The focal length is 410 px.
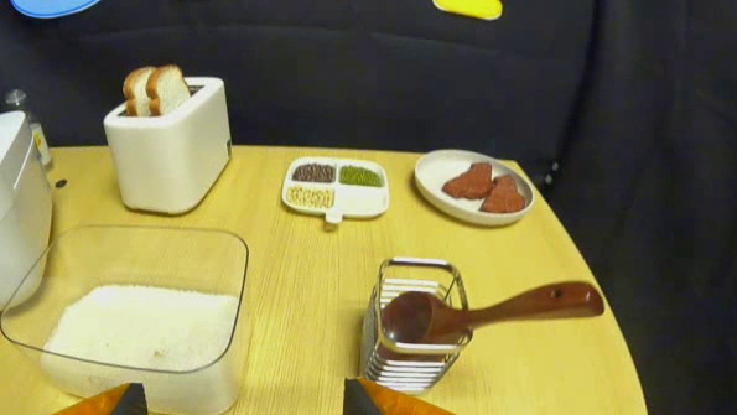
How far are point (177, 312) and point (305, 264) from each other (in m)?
0.168

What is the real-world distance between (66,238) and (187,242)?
13.0 centimetres

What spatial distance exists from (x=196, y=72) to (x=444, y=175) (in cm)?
53.4

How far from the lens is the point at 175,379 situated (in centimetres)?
22.4

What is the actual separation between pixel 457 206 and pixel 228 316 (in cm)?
36.5

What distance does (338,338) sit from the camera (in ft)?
1.268

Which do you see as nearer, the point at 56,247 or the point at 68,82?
the point at 56,247

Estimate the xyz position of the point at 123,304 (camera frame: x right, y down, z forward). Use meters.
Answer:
(-0.257, 0.121, 0.356)

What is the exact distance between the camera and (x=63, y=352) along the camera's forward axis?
27.2 cm

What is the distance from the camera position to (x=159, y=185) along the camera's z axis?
48.5 centimetres

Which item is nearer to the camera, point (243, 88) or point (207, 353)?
point (207, 353)

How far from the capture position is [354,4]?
0.697 metres

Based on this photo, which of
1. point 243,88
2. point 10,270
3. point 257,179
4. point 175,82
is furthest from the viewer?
point 243,88

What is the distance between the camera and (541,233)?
58.3 cm

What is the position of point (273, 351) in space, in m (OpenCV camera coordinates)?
(-0.087, 0.161, 0.361)

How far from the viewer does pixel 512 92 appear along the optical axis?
873mm

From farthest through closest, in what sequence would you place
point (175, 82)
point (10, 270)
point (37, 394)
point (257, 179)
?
point (257, 179) → point (175, 82) → point (10, 270) → point (37, 394)

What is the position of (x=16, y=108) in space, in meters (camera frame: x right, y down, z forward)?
(-0.618, -0.223, 0.492)

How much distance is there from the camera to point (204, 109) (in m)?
0.525

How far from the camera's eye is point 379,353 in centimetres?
30.4

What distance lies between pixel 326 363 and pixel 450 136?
2.297ft

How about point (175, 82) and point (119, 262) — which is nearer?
point (119, 262)
